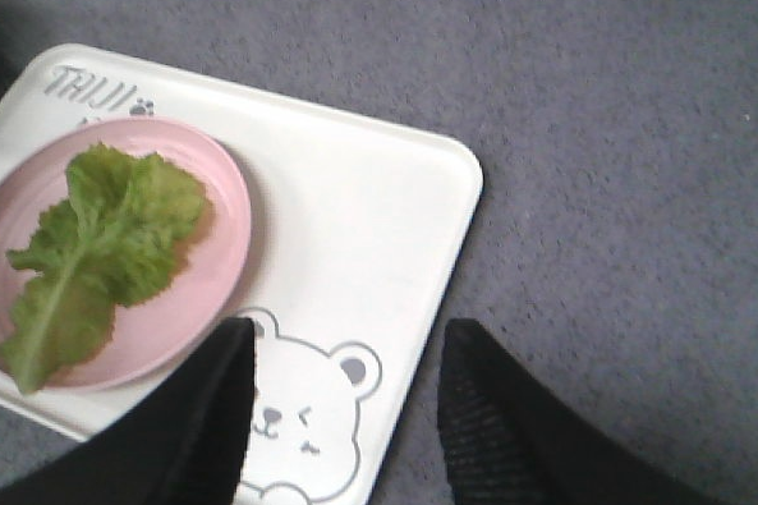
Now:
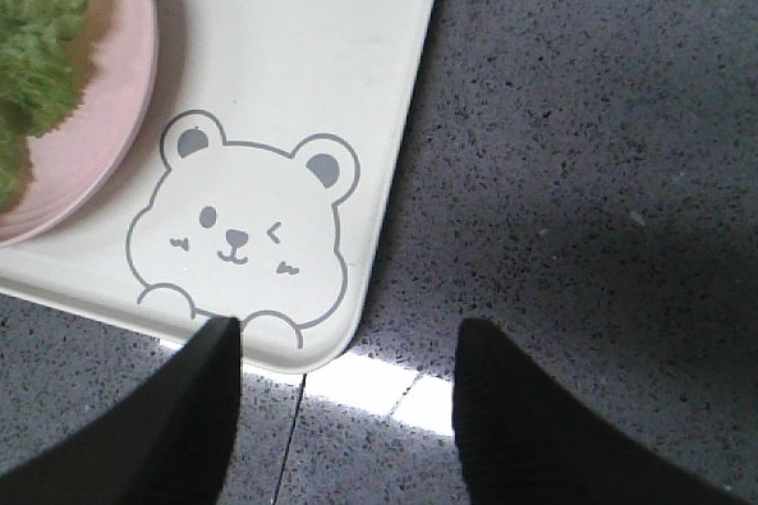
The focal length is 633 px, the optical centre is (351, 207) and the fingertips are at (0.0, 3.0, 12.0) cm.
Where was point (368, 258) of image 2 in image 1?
[381, 449]
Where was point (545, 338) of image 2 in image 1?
out of view
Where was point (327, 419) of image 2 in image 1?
out of view
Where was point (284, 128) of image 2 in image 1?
[327, 333]
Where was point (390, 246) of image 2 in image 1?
[399, 442]
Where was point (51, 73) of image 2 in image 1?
[157, 262]
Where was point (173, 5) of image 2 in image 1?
[259, 229]
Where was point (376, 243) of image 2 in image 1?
[389, 437]
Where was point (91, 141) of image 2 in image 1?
[170, 318]
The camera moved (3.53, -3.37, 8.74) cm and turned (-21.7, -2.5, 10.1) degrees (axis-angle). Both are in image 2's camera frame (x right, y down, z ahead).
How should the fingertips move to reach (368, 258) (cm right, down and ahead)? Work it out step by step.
Match in image 1: (381, 449)
Lens distortion: small
Without the rotation = (381, 449) rotated by (21.7, 2.5, -10.1) degrees = (425, 189)
Shift in y = 189 - 258 = -69 px
Pixels from centre = 189 - 207 = -18 px
Depth = (focal length * move down - pixels from centre * move ahead) / shift = (633 * (-3.37) - (-18) * 8.74) / (-69) = (-2133.21 - (-157.32)) / (-69) = -1975.89 / (-69) = 28.6 cm
Right of the camera = (x - centre x) * depth / focal length = (368 - 351) * 28.6 / 633 = 0.8 cm
Down from the camera = (y - centre y) * depth / focal length = (258 - 207) * 28.6 / 633 = 2.3 cm
Offset = (right, down, depth) - fingertips = (0.8, 2.3, 28.6) - (0.0, 3.0, 12.0) = (0.8, -0.7, 16.6) cm
Is that point where the fingertips would close? no
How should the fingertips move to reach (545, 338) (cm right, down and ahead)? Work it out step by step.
Match in image 1: out of view, so can't triangulate
Depth by eye ~ 27.3 cm
Right of the camera = (x - centre x) * depth / focal length = (545 - 351) * 27.3 / 633 = 8.4 cm
Down from the camera = (y - centre y) * depth / focal length = (338 - 207) * 27.3 / 633 = 5.6 cm
Offset = (right, down, depth) - fingertips = (8.4, 5.6, 27.3) - (0.0, 3.0, 12.0) = (8.4, 2.6, 15.3) cm
Is that point where the fingertips would close? no
